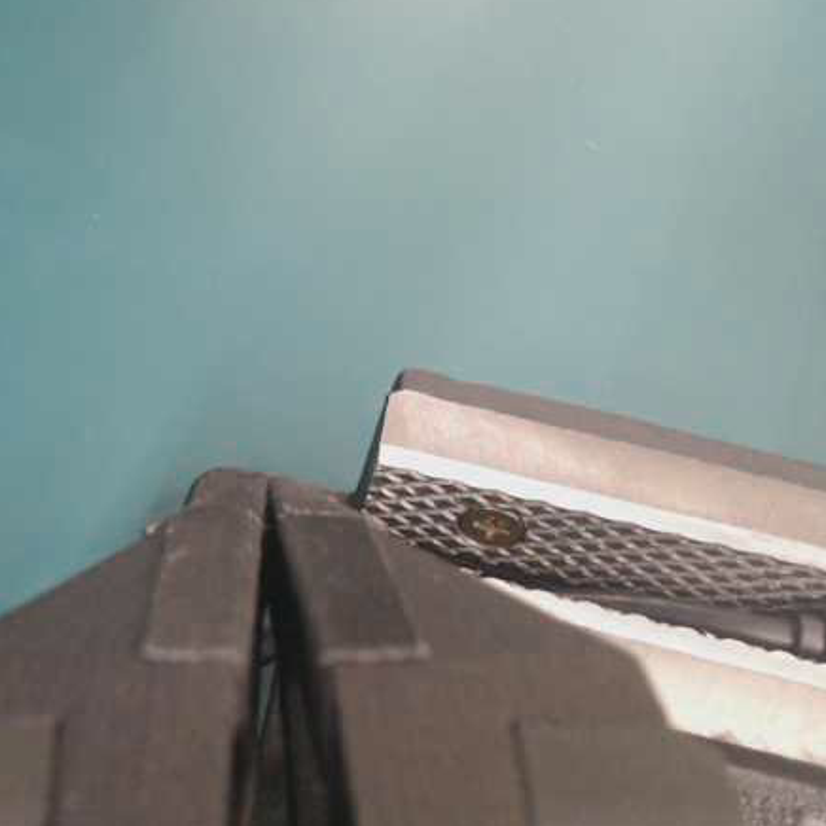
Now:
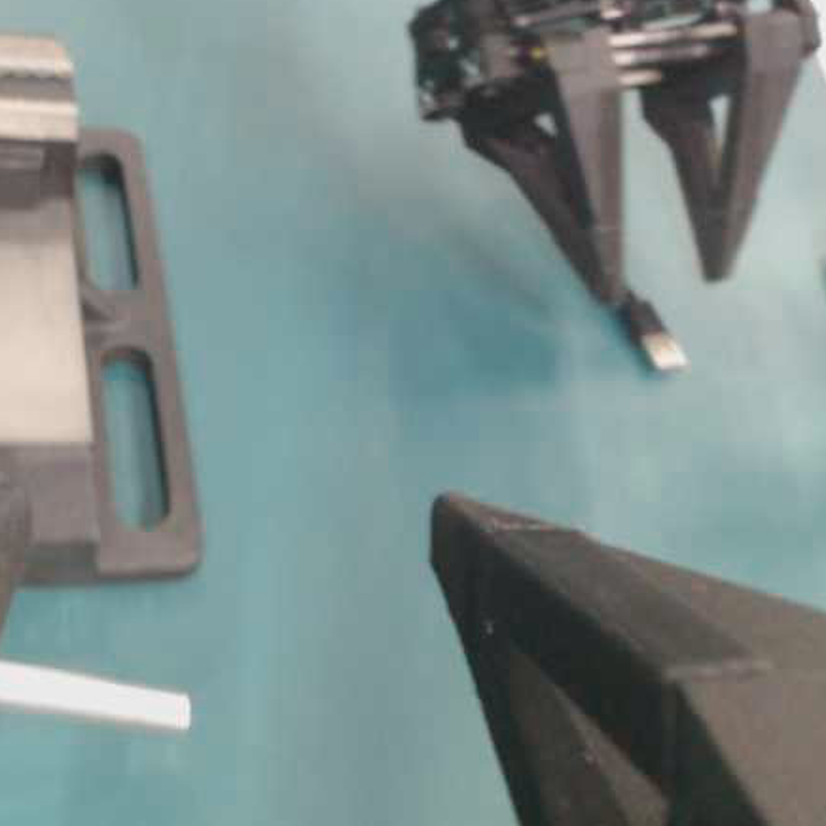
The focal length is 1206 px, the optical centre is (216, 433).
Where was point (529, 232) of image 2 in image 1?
out of view
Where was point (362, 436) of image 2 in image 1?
out of view
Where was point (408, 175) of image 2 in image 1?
out of view
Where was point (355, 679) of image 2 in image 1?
out of view
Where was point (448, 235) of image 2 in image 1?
out of view
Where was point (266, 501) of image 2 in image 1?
out of view
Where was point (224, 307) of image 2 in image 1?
out of view
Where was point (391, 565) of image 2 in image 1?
out of view
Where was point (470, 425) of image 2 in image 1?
out of view
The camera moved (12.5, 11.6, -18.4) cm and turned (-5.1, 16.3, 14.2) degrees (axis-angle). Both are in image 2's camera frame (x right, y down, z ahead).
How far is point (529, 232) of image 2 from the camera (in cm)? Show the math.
Same point in image 1: out of view, so can't triangulate
Depth by eye ≈ 47.3 cm
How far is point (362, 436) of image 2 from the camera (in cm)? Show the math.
Same point in image 1: out of view, so can't triangulate
Depth by eye ≈ 39.4 cm
